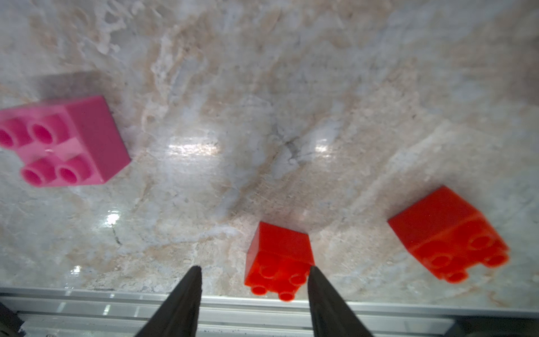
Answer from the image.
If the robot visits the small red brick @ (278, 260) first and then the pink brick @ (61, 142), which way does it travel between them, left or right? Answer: left
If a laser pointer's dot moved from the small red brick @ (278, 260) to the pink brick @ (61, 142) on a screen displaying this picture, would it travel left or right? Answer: left
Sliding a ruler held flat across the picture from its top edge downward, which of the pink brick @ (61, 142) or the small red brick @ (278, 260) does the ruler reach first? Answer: the pink brick
